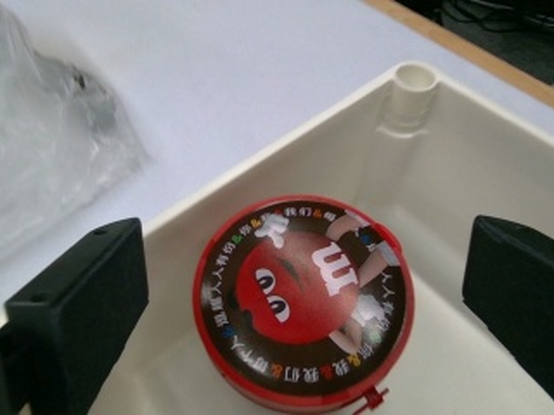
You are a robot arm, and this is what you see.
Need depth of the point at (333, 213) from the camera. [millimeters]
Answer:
The camera is separated from the point at (333, 213) by 122 millimeters.
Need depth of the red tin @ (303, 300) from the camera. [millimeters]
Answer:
The camera is separated from the red tin @ (303, 300) by 106 millimeters.
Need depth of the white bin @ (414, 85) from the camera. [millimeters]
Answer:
The camera is separated from the white bin @ (414, 85) by 158 millimeters.
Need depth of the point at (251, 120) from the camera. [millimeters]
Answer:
The camera is separated from the point at (251, 120) by 258 millimeters.
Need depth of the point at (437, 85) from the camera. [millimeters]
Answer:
The camera is separated from the point at (437, 85) by 156 millimeters.
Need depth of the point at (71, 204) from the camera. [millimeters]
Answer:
The camera is separated from the point at (71, 204) by 217 millimeters.
